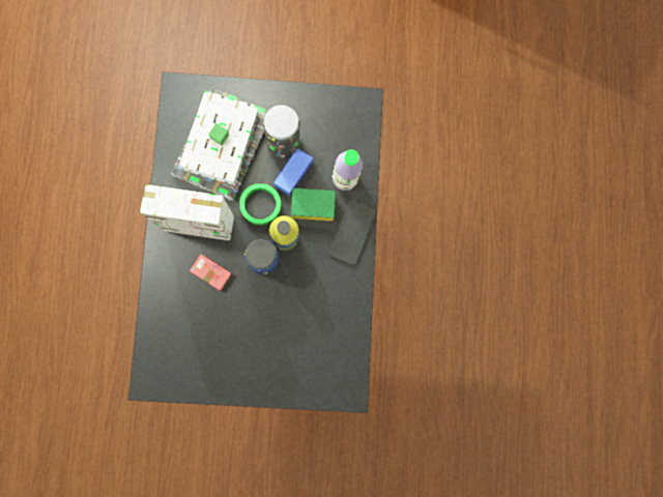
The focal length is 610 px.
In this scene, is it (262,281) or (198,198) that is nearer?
(198,198)

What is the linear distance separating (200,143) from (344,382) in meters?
0.636

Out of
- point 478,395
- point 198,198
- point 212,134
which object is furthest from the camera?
point 478,395

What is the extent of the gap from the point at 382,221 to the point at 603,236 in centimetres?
81.9

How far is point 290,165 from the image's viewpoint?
141.4cm

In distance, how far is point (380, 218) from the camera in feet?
7.214

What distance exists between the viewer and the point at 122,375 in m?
2.074

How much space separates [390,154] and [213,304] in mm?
1085

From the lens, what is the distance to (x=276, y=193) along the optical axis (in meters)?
1.409

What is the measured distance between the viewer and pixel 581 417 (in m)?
2.135

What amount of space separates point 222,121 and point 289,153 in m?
0.170

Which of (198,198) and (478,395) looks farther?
(478,395)

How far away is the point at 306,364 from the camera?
1.380 m

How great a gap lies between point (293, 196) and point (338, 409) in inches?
19.53

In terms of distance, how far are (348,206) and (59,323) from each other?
4.039 ft

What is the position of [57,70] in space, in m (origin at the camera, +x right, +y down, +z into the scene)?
(-1.002, -0.649, 2.214)

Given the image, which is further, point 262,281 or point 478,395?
point 478,395

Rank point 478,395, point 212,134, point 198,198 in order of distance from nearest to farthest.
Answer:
point 198,198, point 212,134, point 478,395

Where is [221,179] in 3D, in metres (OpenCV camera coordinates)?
(-0.255, -0.159, 1.400)

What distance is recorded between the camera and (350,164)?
1269 millimetres

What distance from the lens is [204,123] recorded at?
1388mm

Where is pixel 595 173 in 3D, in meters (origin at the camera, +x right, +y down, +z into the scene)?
(0.986, -0.281, 2.266)

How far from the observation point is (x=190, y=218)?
119.9cm
